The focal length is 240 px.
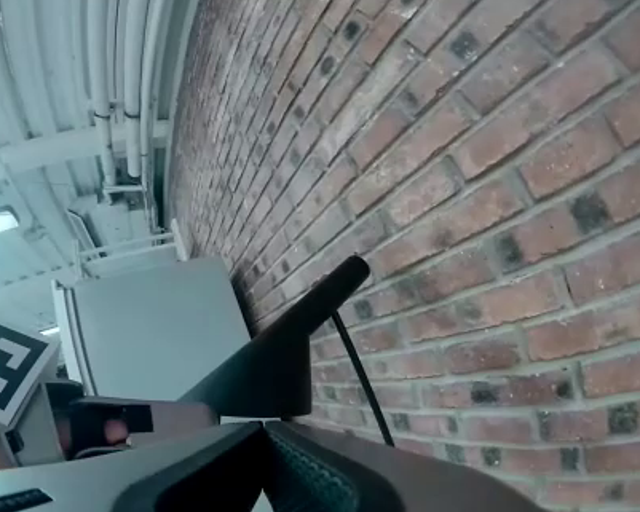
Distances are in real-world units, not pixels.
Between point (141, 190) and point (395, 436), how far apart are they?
6.525ft

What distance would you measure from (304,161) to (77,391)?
0.51 m

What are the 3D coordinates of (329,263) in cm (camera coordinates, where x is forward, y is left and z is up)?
(49.2, -2.0, -1.6)

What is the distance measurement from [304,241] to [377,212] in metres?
0.20

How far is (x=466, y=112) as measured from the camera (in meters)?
0.27

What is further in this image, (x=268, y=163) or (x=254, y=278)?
(x=254, y=278)

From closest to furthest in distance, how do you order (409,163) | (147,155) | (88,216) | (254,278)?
(409,163)
(254,278)
(147,155)
(88,216)

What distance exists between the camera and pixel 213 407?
0.14 metres

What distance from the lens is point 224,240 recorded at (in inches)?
35.36

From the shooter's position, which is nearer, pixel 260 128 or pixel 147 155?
pixel 260 128

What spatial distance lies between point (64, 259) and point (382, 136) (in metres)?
3.21

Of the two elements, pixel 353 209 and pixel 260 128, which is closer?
pixel 353 209

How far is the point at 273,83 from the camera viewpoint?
0.52 meters

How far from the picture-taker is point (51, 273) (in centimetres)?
176.8

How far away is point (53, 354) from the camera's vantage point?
8.0 centimetres

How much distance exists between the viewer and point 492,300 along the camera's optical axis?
0.918 ft

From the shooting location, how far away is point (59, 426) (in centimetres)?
6.2

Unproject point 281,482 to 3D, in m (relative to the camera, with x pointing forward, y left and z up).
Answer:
(0.071, 0.011, -0.090)

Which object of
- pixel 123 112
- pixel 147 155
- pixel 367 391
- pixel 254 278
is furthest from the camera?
pixel 147 155

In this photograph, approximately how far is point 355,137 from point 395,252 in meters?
0.20

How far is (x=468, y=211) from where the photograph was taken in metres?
0.29

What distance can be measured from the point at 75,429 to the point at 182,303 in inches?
24.04

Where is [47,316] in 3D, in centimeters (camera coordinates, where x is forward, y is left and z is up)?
(213.6, 404.4, -72.3)
